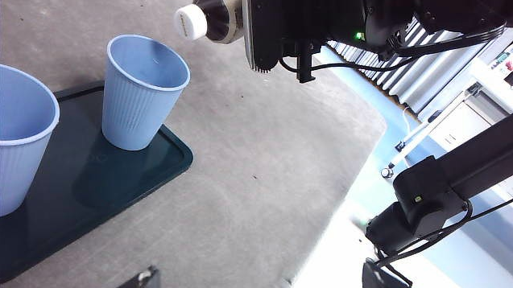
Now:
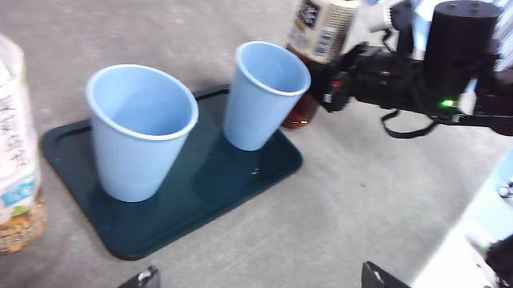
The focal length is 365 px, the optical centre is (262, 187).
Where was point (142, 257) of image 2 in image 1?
[11, 278]
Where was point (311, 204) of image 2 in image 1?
[204, 201]
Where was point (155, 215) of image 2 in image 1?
[23, 229]
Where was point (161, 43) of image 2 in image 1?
[22, 37]
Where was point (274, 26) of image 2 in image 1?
[155, 20]
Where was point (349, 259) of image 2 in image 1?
[246, 250]
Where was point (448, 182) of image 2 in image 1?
[332, 168]
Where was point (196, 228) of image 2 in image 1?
[75, 238]
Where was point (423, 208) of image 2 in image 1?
[311, 194]
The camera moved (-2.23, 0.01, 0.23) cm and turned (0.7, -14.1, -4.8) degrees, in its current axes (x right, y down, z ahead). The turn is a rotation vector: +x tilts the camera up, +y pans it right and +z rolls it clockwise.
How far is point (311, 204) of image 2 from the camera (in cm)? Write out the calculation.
In image 1: (204, 201)
Lens distortion: small
Corrected for the turn = (204, 201) rotated by (-0.7, 14.1, 4.8) degrees = (293, 204)
Parallax in x = 293 - 311 = -18 px
Pixels from centre = 293 - 262 = 31 px
Depth = (focal length * move right - pixels from centre * move ahead) / parallax = (365 * (-2.23) - 31 * 0.23) / (-18) = (-813.95 - 7.13) / (-18) = -821.08 / (-18) = 45.6 cm
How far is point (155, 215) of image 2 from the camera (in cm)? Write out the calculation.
In image 1: (23, 229)
Lens distortion: small
Corrected for the turn = (23, 229) rotated by (-0.7, 14.1, 4.8) degrees = (133, 214)
Parallax in x = 133 - 155 = -22 px
Pixels from centre = 133 - 262 = -129 px
Depth = (focal length * move right - pixels from centre * move ahead) / parallax = (365 * (-2.23) - (-129) * 0.23) / (-22) = (-813.95 - (-29.67)) / (-22) = -784.28 / (-22) = 35.6 cm
